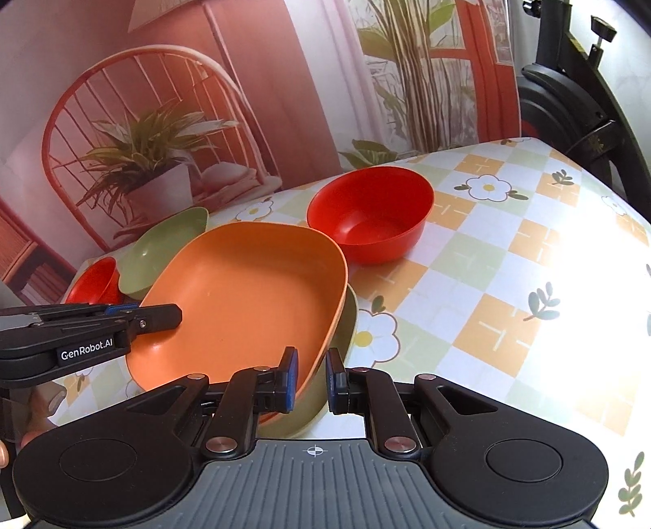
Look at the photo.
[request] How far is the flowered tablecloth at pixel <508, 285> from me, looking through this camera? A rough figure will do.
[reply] 0.22 m
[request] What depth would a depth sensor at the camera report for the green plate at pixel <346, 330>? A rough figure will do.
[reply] 0.22 m
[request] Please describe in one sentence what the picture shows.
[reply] A black gripper is positioned before a table covered with a floral, checked cloth, on which red, green and orange dishes are placed, with a wall picture of a chair and plants behind it.
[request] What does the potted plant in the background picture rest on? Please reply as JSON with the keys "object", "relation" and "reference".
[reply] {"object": "potted plant", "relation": "on", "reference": "chair"}
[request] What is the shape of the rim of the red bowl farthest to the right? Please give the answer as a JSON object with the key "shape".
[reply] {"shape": "round"}
